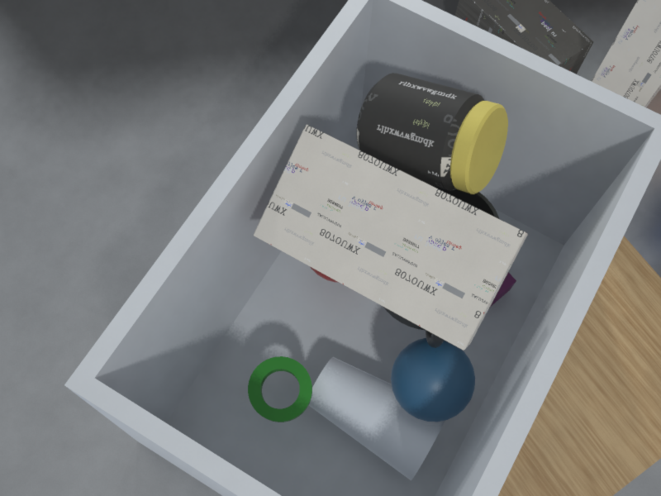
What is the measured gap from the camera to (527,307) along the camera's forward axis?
73.6 centimetres

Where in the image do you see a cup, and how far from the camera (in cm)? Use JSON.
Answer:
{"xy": [373, 416], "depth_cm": 63.3}

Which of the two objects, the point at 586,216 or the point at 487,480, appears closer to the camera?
the point at 487,480

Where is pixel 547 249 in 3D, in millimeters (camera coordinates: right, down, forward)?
(212, 1, 760)

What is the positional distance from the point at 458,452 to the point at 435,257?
0.230 meters

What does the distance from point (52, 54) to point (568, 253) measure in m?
0.573

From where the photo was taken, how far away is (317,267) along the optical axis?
1.803ft

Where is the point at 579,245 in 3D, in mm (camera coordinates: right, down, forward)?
(200, -2, 624)

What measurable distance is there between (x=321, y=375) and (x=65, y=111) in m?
0.401

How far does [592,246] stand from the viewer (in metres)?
0.540

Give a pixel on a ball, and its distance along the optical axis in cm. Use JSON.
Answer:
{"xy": [433, 380], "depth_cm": 58.8}

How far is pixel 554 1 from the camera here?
883mm

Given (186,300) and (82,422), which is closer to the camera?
(186,300)

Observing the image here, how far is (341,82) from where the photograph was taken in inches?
25.47

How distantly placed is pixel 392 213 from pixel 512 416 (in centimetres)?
15.6

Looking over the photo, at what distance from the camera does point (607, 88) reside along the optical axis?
71.8 centimetres

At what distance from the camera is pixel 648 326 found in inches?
28.92

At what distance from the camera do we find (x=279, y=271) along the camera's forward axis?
2.440ft
